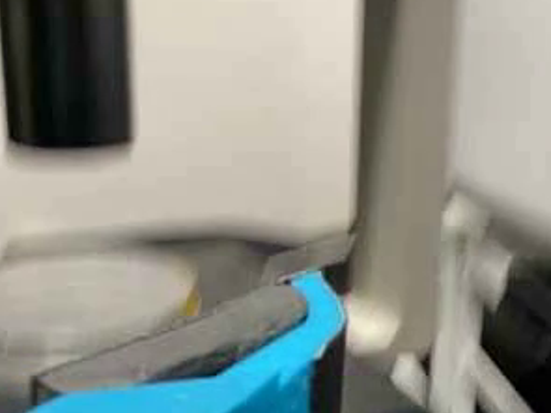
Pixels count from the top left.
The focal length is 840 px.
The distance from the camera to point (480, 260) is 0.492 meters.
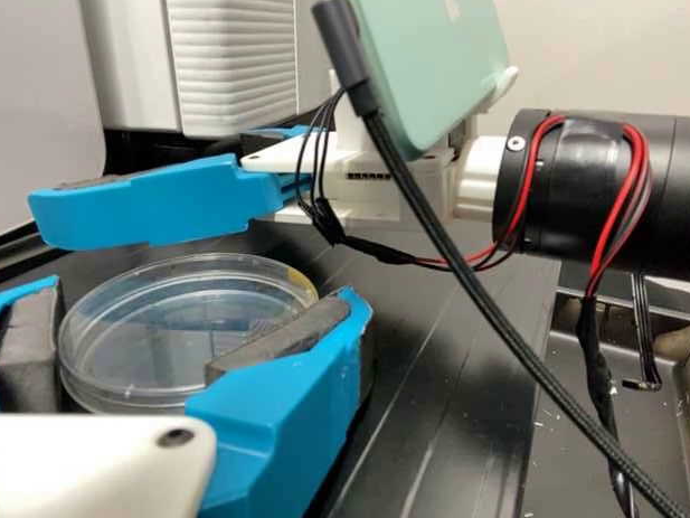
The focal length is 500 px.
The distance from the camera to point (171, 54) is 0.342 meters.
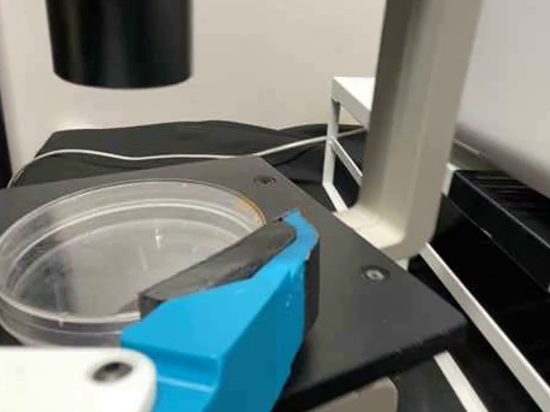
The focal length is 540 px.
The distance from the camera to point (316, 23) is 0.725 meters.
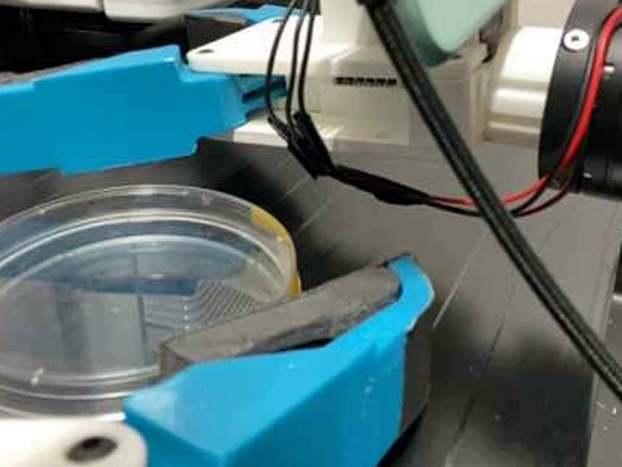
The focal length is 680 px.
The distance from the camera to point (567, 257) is 0.235 meters.
